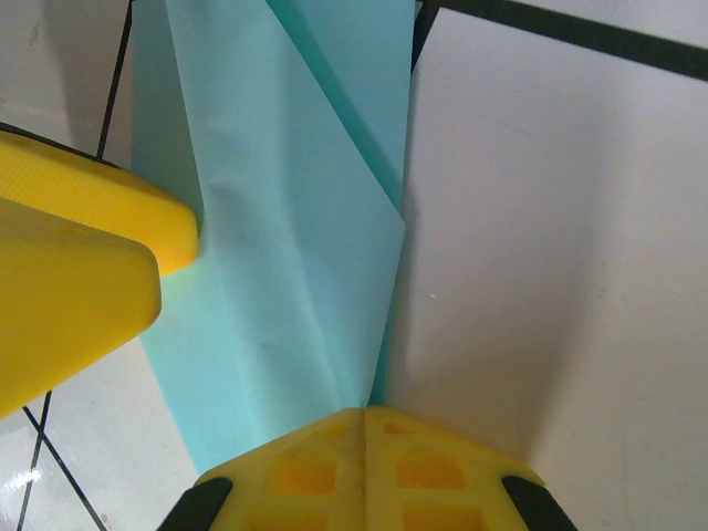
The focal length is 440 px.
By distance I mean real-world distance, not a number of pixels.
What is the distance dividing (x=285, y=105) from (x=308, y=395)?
0.07 meters

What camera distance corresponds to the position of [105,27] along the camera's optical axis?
0.464ft

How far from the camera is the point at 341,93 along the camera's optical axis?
0.09 metres

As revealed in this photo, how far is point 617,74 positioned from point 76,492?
222 mm

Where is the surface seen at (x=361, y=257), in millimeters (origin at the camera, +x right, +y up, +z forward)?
(2, 3, 92)

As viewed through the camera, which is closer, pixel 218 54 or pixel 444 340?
pixel 444 340

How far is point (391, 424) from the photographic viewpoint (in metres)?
0.08

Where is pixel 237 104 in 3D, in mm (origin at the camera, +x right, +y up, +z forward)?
(-28, 40, 105)

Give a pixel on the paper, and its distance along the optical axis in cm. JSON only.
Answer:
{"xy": [300, 221], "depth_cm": 9.7}

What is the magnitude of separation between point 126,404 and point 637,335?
15.2 cm

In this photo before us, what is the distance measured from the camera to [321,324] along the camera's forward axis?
0.10 m

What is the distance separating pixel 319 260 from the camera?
9.6 cm

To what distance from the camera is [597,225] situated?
2.74 inches

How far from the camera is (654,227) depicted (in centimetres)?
6.6

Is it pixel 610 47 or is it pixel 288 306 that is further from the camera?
pixel 288 306

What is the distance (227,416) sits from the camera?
4.78 inches

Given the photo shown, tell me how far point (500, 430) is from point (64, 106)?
17.9cm

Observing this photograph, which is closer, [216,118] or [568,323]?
[568,323]
